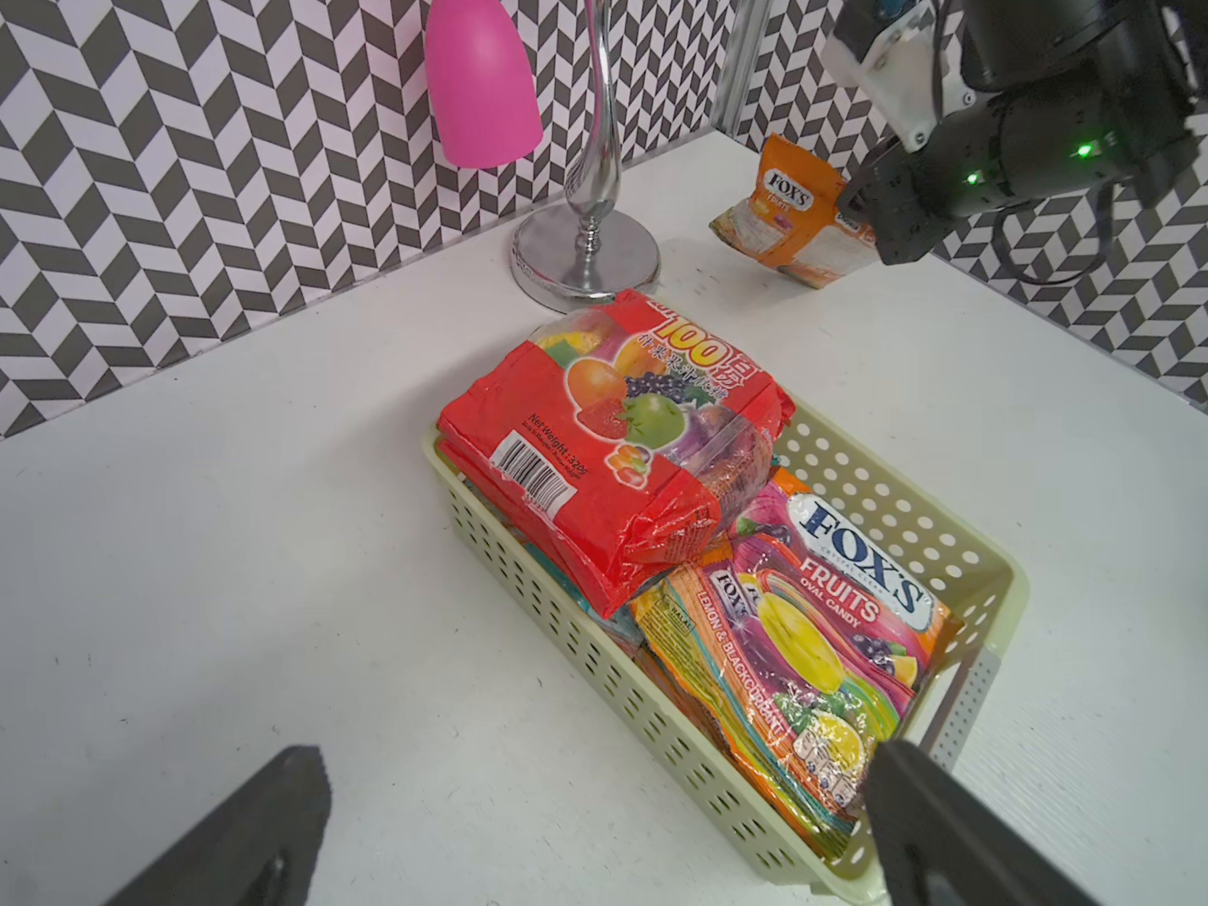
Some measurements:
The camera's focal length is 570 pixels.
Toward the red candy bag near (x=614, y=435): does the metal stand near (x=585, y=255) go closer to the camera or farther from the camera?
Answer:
Closer
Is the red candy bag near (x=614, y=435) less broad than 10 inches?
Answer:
Yes
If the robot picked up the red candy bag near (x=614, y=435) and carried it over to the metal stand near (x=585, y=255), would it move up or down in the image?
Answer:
Up
